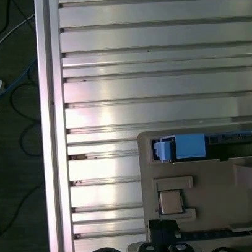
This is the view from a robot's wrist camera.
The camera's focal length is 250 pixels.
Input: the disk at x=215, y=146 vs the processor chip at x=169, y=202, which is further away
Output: processor chip
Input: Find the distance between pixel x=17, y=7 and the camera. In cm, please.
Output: 131.9
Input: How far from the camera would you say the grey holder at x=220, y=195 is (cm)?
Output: 35.6
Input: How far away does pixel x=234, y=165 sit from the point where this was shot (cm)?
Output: 35.7
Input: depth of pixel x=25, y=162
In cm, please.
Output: 123.4
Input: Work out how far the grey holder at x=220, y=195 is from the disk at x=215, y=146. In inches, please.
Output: 6.9
